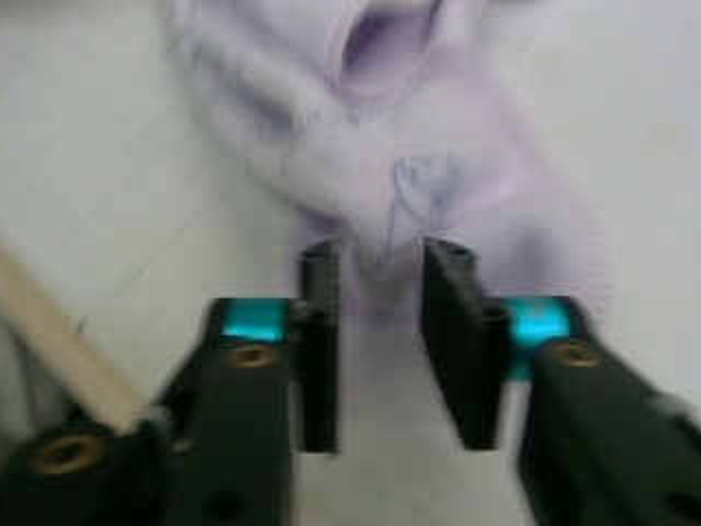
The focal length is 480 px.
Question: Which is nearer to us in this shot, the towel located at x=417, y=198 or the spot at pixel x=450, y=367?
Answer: The spot at pixel x=450, y=367.

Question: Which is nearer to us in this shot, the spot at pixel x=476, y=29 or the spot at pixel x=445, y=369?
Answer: The spot at pixel x=445, y=369.

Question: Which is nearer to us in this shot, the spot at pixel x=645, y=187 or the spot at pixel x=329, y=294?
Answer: The spot at pixel x=329, y=294.

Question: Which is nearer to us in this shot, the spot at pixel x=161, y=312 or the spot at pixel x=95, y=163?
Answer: The spot at pixel x=161, y=312.

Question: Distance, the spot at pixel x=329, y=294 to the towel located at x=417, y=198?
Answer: ~8.9 cm.

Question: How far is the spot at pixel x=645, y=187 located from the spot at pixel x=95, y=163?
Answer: ~22.5 cm.

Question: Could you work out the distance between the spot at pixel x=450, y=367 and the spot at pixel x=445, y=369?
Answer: ~0.3 cm.

